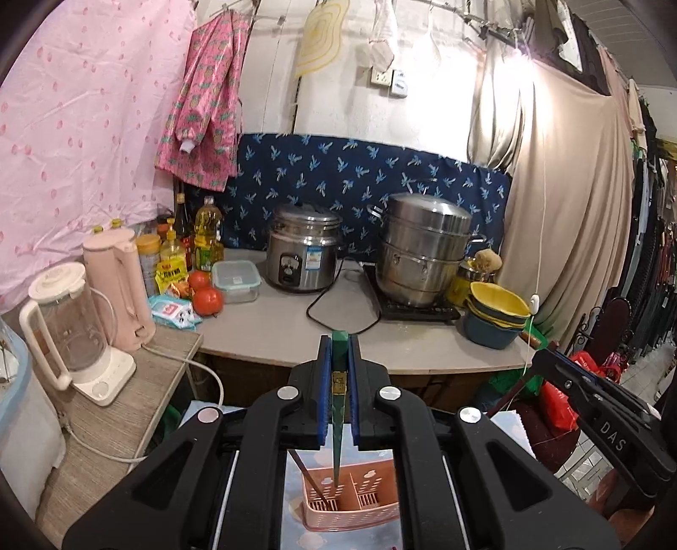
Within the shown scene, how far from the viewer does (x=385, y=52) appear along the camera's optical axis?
2.150 feet

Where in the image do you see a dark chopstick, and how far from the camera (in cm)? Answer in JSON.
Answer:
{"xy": [308, 478], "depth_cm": 23.4}

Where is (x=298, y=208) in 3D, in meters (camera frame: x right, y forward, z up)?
(-0.129, 0.816, 0.214)

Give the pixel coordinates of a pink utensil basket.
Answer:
[351, 503]

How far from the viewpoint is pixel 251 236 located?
3.606 ft

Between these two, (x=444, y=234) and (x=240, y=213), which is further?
(x=240, y=213)

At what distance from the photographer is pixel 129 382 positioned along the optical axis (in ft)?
1.15

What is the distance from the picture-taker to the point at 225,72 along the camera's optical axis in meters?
0.66

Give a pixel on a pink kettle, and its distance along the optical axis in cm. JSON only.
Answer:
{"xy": [122, 284], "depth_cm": 37.3}

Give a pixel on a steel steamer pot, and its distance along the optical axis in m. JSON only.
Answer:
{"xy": [423, 249], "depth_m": 0.703}

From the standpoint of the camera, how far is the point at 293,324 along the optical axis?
2.275 ft

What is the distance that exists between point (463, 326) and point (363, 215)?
22.95 inches

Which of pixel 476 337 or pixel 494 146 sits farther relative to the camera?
pixel 494 146

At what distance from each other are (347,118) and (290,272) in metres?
0.70

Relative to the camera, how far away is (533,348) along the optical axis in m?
0.71

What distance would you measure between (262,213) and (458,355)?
905mm

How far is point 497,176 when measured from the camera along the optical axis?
948 millimetres

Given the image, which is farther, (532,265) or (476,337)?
(532,265)

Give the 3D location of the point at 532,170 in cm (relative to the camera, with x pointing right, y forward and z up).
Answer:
(79.4, 78.4, 42.5)

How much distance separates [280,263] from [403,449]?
77.1 cm

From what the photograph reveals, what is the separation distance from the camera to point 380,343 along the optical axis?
674 mm

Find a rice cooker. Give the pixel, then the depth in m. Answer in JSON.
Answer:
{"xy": [306, 249], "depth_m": 0.778}

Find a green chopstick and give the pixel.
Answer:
[337, 439]
